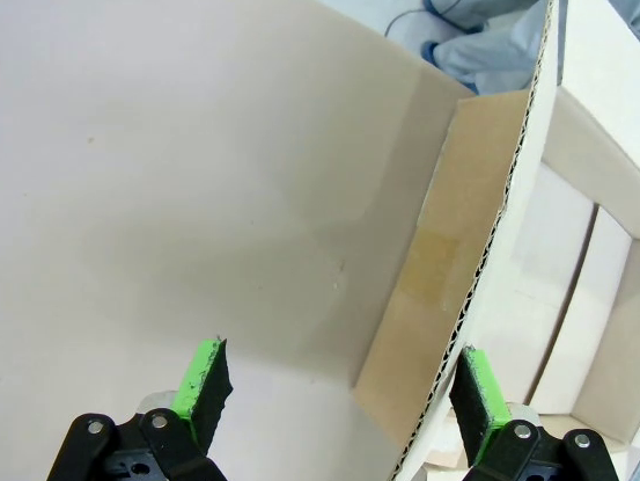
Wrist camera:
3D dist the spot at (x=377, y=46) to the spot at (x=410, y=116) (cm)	5.8
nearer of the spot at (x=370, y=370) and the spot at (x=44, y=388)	spot at (x=44, y=388)
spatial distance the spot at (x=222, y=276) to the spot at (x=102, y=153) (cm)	11.4
